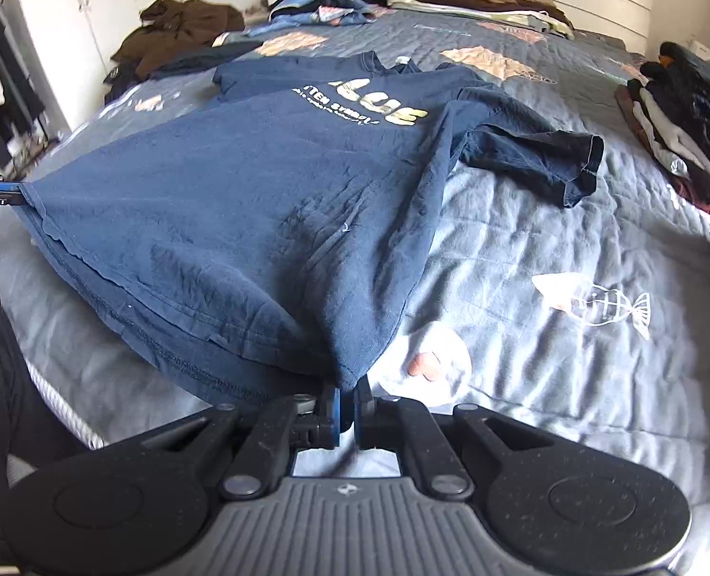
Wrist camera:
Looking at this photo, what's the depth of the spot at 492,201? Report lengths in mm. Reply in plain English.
Depth: 355 mm.
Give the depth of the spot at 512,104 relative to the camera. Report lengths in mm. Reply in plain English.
The spot at 512,104 sits about 447 mm away.
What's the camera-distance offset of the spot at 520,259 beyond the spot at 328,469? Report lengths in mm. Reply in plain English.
About 102 mm.
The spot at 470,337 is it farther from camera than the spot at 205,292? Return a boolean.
true
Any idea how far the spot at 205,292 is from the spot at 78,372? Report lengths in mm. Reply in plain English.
196 mm or so.
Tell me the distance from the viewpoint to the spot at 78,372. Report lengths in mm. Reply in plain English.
Looks like 250 mm.
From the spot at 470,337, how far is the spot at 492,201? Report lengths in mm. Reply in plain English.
The distance is about 174 mm.
